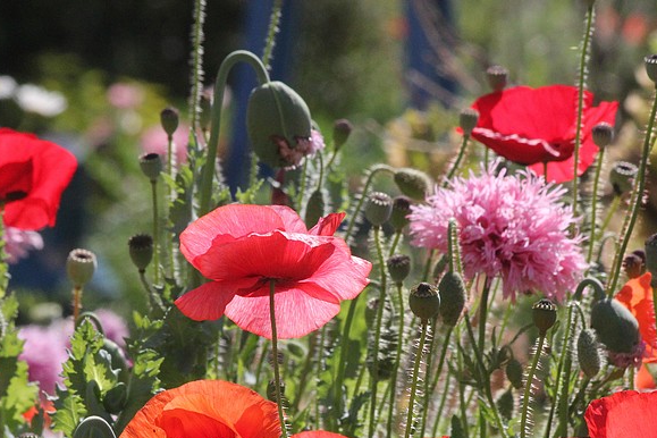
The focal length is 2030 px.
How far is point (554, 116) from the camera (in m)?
0.958
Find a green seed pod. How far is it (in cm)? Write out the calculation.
Location: (277, 124)
Edges: (274, 82), (280, 167)
Apparent size = sqrt((280 - 274)^2 + (167 - 82)^2) = 85 px
Physical size ≈ 3.6 cm
Depth = focal length * physical size / apparent size = 2030 * 3.6 / 85 = 86.0 cm
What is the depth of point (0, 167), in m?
0.991
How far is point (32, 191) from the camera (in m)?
1.012
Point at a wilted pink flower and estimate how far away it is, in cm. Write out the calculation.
Location: (505, 230)
Edges: (426, 201), (584, 262)
Apparent size = sqrt((584 - 426)^2 + (262 - 201)^2) = 169 px
Physical size ≈ 7.4 cm
Depth = focal length * physical size / apparent size = 2030 * 7.4 / 169 = 88.9 cm
